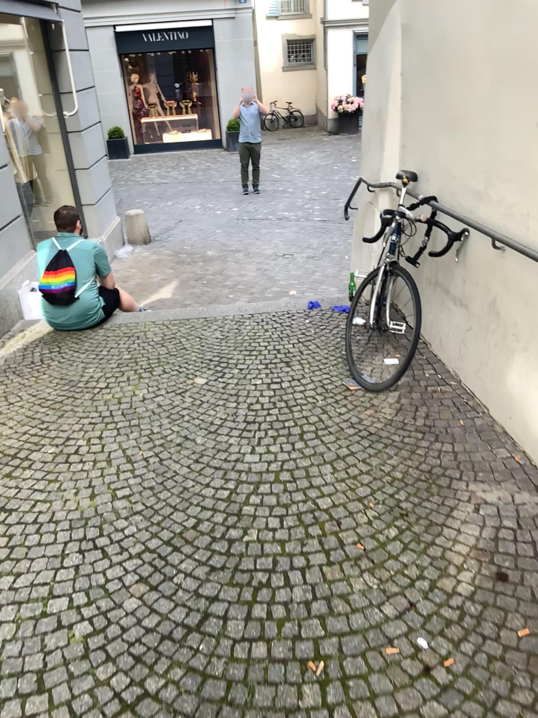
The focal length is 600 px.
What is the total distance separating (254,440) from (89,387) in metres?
1.18

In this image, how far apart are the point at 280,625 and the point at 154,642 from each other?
38 cm

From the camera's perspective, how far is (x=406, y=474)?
8.11ft

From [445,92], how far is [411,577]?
237 cm

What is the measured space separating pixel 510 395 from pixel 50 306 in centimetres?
313

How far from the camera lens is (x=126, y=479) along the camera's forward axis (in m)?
2.58

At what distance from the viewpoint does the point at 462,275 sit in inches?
118

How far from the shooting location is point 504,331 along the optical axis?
261 centimetres

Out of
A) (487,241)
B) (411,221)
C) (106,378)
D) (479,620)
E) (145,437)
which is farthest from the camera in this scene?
(106,378)

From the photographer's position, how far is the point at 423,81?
11.2ft

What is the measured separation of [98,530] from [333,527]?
2.91 ft

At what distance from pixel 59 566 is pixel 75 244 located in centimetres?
274

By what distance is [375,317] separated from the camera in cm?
385

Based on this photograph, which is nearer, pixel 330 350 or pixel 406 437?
pixel 406 437

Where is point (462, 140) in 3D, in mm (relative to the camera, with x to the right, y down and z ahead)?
(938, -1016, 2893)

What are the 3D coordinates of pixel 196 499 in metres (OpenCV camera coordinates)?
(-0.29, 0.60, 2.43)

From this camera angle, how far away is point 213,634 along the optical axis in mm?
1794

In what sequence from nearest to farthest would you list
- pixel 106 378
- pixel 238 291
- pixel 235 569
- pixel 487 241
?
pixel 235 569, pixel 487 241, pixel 106 378, pixel 238 291

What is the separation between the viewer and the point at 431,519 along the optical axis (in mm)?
2199

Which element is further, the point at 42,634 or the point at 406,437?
the point at 406,437

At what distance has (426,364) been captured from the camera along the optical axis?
11.4 ft

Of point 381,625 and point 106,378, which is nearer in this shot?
point 381,625

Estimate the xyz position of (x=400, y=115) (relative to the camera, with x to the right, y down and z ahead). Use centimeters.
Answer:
(88, -156, 397)
